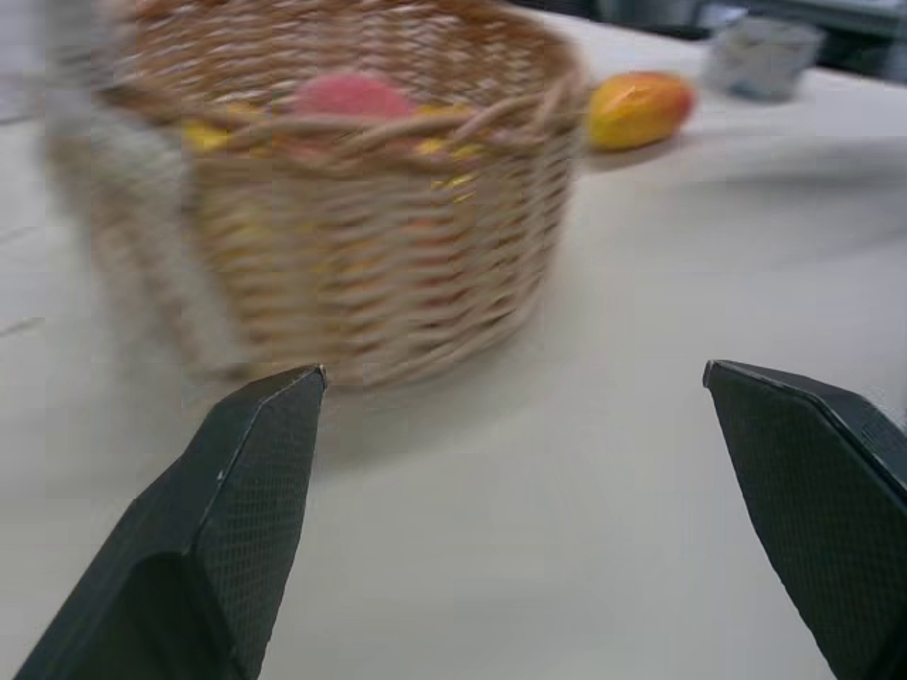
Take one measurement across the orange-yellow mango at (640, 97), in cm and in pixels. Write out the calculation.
Real span ≈ 5.4 cm
Edges: (638, 71), (644, 146)
Span in the image = √((644 − 638)² + (146 − 71)²) = 75 px
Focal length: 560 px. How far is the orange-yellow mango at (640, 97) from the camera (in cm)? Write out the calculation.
Distance from the camera = focal length × real span ÷ span in the image = 560 × 5.4 ÷ 75 = 40.3 cm
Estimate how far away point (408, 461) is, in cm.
19.6
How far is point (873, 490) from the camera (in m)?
0.06
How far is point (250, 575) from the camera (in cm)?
6.6
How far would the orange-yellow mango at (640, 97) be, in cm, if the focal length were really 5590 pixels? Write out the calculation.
Distance from the camera = focal length × real span ÷ span in the image = 5590 × 5.4 ÷ 75 = 402.5 cm
